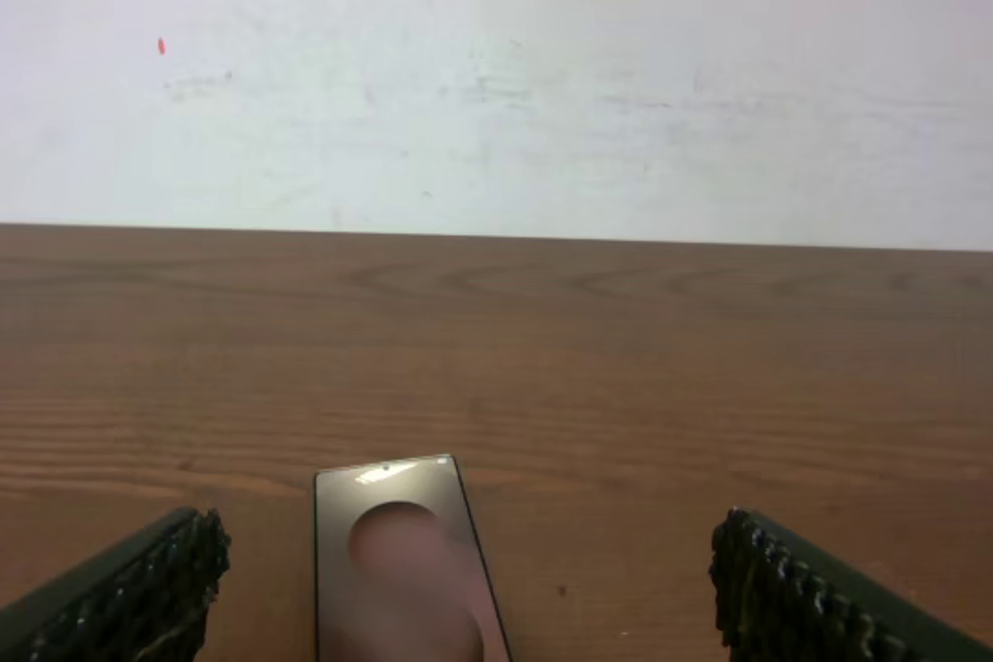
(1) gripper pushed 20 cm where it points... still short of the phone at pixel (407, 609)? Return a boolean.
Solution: False
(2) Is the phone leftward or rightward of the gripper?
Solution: Left.
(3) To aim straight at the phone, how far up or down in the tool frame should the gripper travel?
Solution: Down 14.7 cm.
